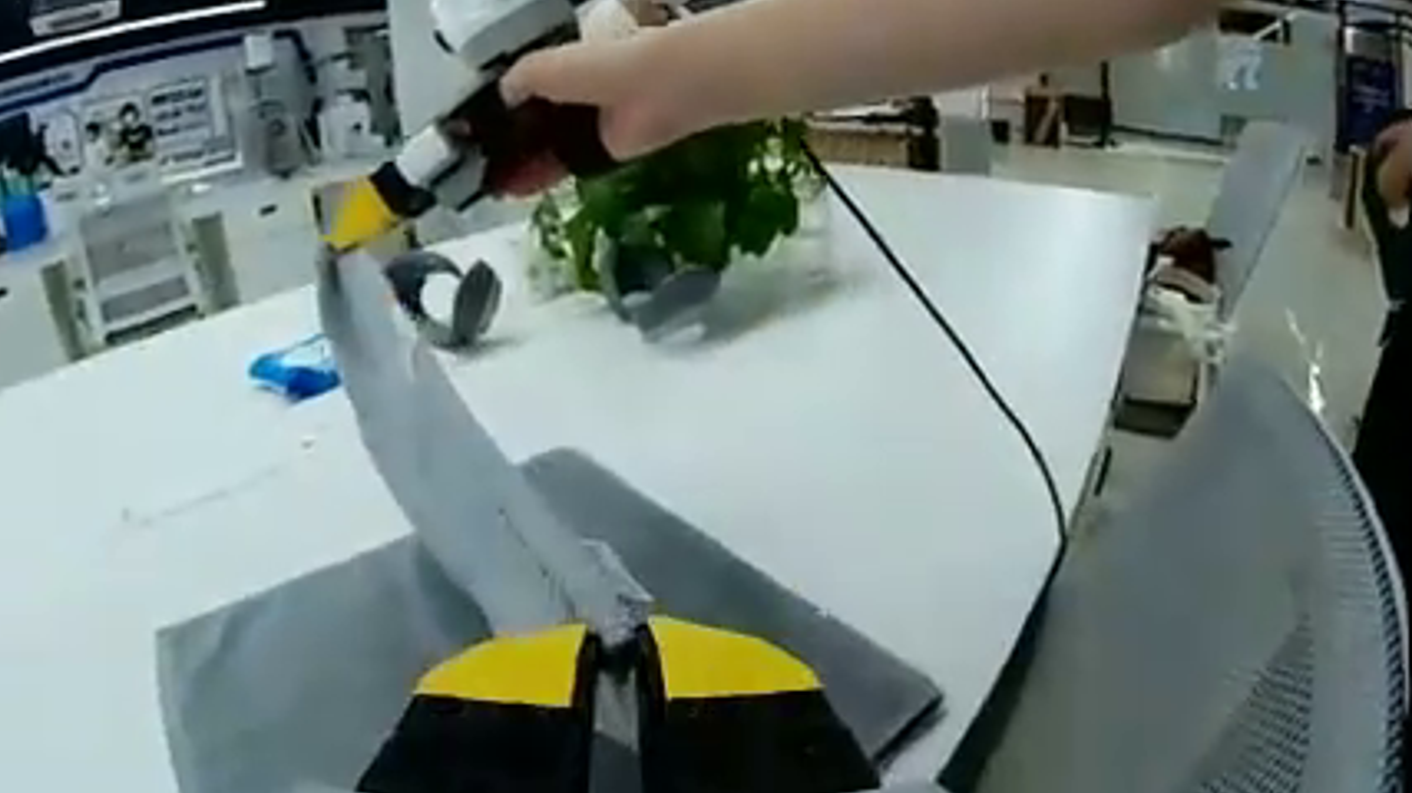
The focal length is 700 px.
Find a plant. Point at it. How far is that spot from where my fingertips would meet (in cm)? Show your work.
Where the fingertips would meet: pixel (633, 575), depth ≈ 12.4 cm
Plant: pixel (715, 196), depth ≈ 83.6 cm
Forward = object depth - fingertip depth = 83.6 - 12.4 = 71.2 cm
Right of the fingertips ≈ 8.5 cm
Down from the fingertips ≈ -18.1 cm
Straight-line distance = √(forward² + right² + down²) = √(71.2² + 8.5² + (-18.1)²) = 74.0 cm
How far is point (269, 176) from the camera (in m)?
3.038
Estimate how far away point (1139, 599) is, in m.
0.260
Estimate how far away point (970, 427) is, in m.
0.560
